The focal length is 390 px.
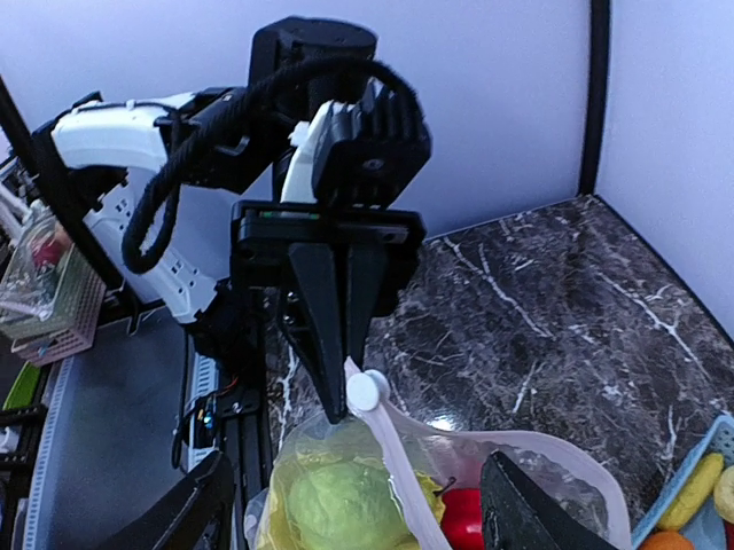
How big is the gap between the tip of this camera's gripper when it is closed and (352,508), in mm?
125

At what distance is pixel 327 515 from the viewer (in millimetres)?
188

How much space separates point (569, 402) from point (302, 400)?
1.197ft

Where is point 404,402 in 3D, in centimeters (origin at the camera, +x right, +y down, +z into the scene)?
(6.4, 16.9, 50.1)

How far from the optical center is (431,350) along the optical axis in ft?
1.805

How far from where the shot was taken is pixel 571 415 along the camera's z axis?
42.9 cm

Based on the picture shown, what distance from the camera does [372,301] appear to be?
0.585 ft

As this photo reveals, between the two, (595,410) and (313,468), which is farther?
(595,410)

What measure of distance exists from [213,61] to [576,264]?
659 millimetres

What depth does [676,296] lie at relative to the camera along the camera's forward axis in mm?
500

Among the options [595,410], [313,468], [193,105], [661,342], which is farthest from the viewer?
[661,342]

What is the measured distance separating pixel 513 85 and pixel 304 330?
613 mm

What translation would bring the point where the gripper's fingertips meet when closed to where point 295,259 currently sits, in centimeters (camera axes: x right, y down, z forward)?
(-2.8, -5.9, 8.0)

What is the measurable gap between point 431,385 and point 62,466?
0.642m

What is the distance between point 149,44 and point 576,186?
861 millimetres

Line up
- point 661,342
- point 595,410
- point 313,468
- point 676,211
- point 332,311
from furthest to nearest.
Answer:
point 676,211, point 661,342, point 595,410, point 313,468, point 332,311

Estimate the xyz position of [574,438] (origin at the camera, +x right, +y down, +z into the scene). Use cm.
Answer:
(27.0, 20.2, 40.8)

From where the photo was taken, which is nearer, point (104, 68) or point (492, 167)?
point (104, 68)

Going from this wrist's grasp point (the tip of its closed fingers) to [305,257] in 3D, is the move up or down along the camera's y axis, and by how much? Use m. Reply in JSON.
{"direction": "up", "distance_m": 0.060}

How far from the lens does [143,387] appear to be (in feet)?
1.959

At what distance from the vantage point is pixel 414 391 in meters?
0.509

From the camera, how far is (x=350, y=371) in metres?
0.161

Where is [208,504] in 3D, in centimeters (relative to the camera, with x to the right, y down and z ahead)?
(-3.3, 5.1, 7.4)

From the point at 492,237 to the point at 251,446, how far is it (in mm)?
534

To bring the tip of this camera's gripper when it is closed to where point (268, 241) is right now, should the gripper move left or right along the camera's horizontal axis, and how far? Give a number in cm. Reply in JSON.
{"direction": "left", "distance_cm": 4.0}

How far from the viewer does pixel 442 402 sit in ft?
1.603
